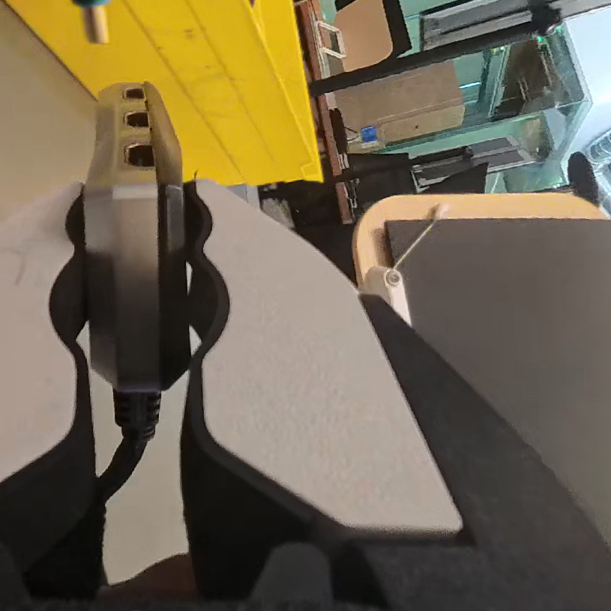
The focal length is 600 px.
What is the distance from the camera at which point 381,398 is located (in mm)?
84

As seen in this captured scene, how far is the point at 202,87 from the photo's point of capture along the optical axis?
312mm

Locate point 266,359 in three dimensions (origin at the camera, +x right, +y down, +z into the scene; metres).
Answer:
(-0.006, 0.007, 0.085)

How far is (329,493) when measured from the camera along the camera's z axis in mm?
71

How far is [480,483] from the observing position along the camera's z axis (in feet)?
0.25

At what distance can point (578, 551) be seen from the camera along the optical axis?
0.07 m

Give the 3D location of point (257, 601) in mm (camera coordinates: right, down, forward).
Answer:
(-5, 27, 60)

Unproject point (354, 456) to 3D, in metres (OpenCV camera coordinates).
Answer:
(0.004, 0.017, 0.076)

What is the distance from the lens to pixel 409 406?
0.275 feet

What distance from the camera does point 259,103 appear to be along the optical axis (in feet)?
1.09

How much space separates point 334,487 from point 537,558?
0.78 inches

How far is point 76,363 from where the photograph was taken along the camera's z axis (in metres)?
0.08

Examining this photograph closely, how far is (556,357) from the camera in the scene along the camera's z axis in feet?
1.78
